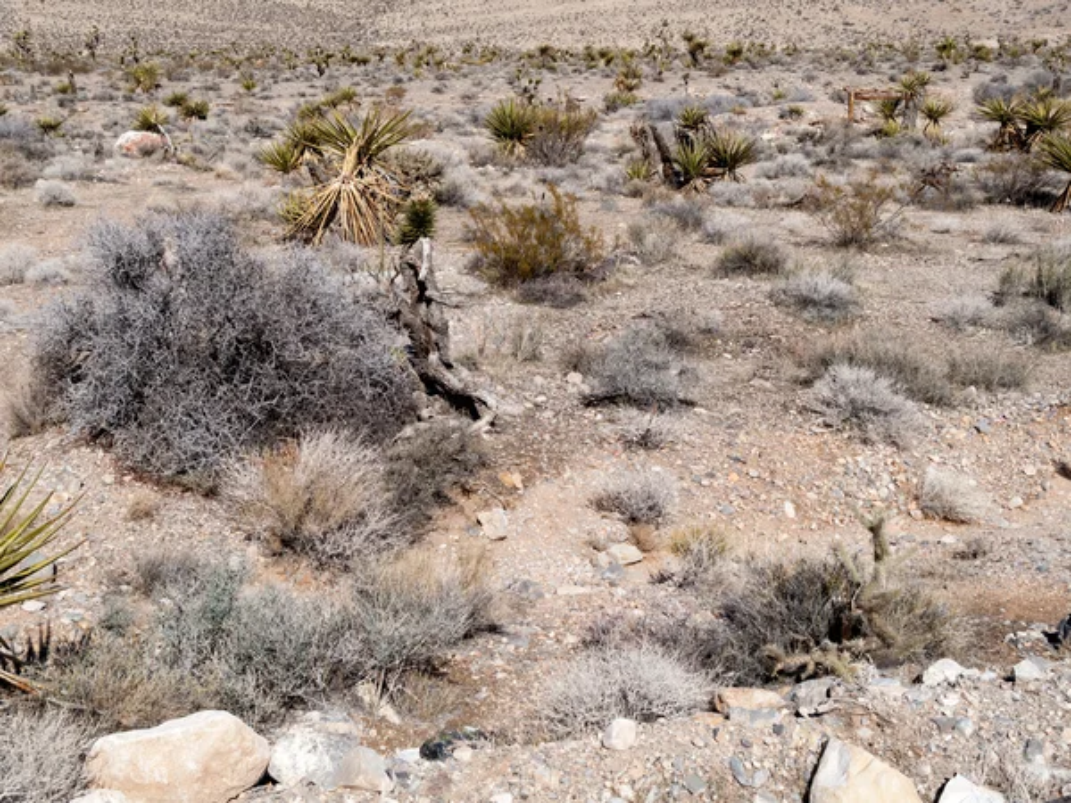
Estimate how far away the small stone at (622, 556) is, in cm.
565.6
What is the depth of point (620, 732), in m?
3.533
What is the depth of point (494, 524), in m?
5.824
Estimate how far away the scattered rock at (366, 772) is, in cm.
330.9
